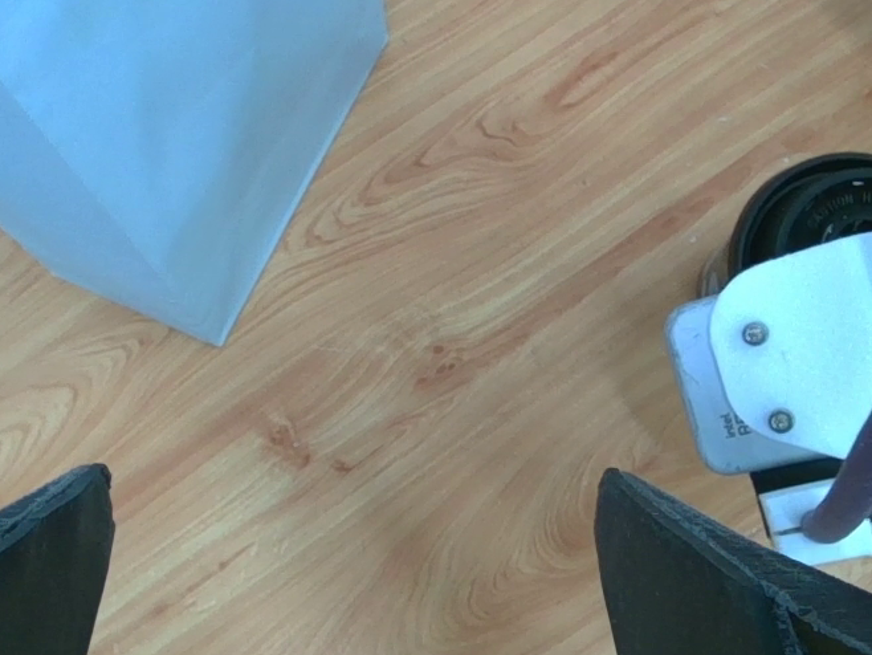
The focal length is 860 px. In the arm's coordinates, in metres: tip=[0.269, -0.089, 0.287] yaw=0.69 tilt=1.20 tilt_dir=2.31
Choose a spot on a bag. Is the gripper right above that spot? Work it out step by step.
Bag: at (111, 51)
Spot straight below the gripper: (429, 611)
Error right in the picture: about -0.088 m
Error up in the picture: about 0.157 m
Picture right, in the arm's axes = (cos(yaw), sin(yaw)) = (cos(0.69), sin(0.69)) = (0.771, 0.637)
Picture up, in the arm's axes = (-sin(yaw), cos(yaw)) = (-0.637, 0.771)
Move = error right * picture right + error up * picture up = -0.088 * (0.771, 0.637) + 0.157 * (-0.637, 0.771) = (-0.168, 0.065) m
New position = tip + move = (0.269, -0.089) + (-0.168, 0.065) = (0.101, -0.024) m
Distance to move = sqrt((-0.168)^2 + 0.065^2) = 0.180 m
Lined up (within 0.02 m)? 0.180 >= 0.02, so no
